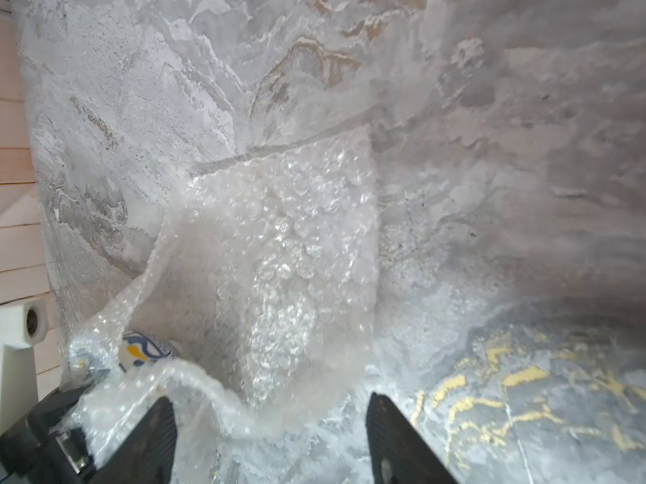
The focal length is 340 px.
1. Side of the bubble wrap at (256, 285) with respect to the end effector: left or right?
left
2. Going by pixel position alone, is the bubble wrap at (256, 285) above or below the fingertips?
above
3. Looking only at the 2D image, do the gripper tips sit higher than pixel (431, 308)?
no
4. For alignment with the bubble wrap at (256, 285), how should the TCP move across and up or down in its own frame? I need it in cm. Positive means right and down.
[-1.5, 2.9]
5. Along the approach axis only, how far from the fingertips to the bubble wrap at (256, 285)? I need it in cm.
9.8
